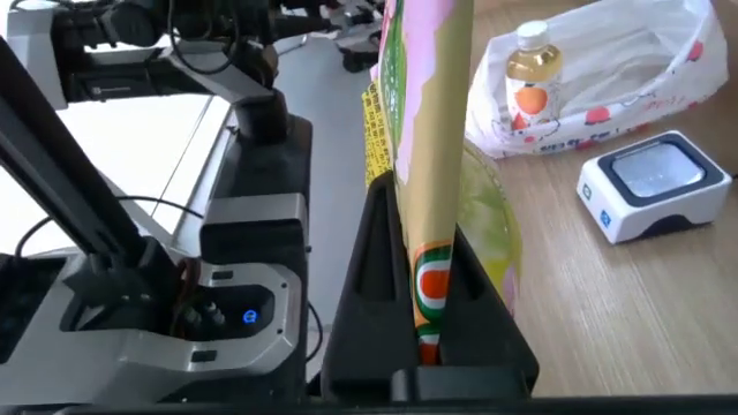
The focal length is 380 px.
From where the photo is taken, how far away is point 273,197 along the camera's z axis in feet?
1.851

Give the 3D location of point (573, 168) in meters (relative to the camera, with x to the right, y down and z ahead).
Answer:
(0.289, -0.050, 0.528)

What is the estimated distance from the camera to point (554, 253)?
455 millimetres

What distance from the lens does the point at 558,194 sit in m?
0.508

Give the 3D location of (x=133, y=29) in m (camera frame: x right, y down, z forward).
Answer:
(-0.298, -0.223, 0.476)

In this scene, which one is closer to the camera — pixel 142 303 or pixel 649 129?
pixel 142 303

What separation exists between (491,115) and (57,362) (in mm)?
592

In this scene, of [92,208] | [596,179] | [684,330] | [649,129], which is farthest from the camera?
[649,129]

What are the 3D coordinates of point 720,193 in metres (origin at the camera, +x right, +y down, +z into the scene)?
(0.359, -0.012, 0.381)

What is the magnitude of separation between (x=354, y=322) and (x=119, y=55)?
61.5cm

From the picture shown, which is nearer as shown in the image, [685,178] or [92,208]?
[92,208]

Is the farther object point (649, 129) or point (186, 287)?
point (649, 129)

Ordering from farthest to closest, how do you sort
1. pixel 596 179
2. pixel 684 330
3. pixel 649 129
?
pixel 649 129 → pixel 596 179 → pixel 684 330

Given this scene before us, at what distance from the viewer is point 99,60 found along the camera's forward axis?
0.522 metres

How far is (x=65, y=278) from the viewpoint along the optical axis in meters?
0.366

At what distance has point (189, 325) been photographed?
42.1 cm

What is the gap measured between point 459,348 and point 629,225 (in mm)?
430

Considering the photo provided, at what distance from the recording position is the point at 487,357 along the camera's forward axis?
0.221 ft

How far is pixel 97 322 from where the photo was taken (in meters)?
0.401

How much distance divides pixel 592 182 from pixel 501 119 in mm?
166

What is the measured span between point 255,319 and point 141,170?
5.745 ft

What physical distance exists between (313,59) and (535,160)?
8.535 feet

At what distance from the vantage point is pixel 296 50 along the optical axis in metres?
3.056
